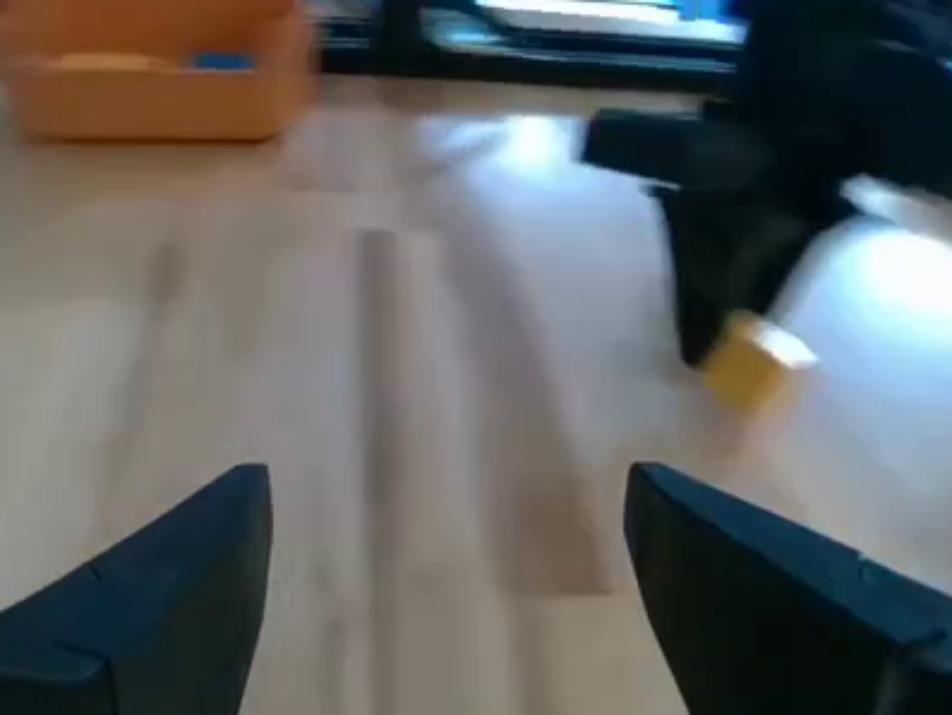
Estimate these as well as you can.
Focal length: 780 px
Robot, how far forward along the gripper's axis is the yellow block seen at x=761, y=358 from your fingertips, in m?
I'd say 0.211 m.
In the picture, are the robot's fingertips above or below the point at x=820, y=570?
In the picture, the robot's fingertips are above the point at x=820, y=570.
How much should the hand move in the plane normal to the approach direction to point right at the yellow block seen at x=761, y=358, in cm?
Go 14.8 cm to the right and 5.8 cm down.
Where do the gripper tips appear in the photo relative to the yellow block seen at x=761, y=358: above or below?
In the photo, the gripper tips are below the yellow block seen at x=761, y=358.
